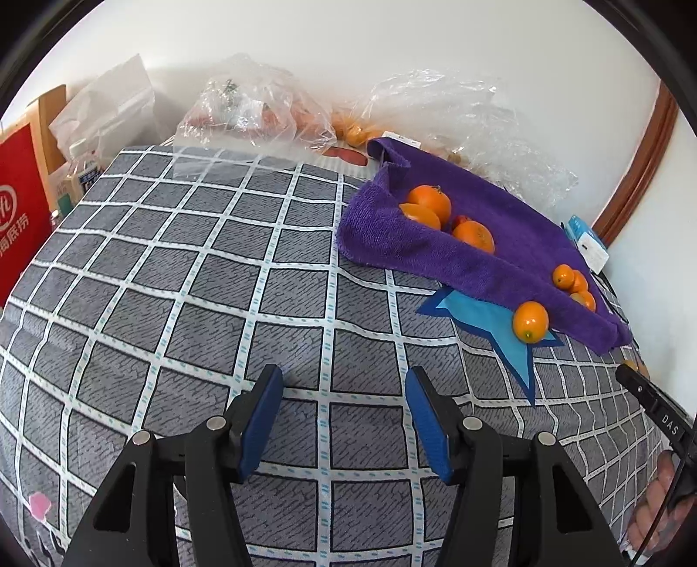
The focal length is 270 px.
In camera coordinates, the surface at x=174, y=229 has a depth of 0.16 m.
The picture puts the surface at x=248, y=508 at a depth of 0.08 m.
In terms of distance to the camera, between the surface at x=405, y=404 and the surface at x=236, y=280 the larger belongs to the surface at x=236, y=280.
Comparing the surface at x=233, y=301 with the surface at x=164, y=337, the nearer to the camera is the surface at x=164, y=337.
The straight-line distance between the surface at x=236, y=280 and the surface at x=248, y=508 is 0.12 m.
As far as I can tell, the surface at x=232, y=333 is 0.13 m from the camera.
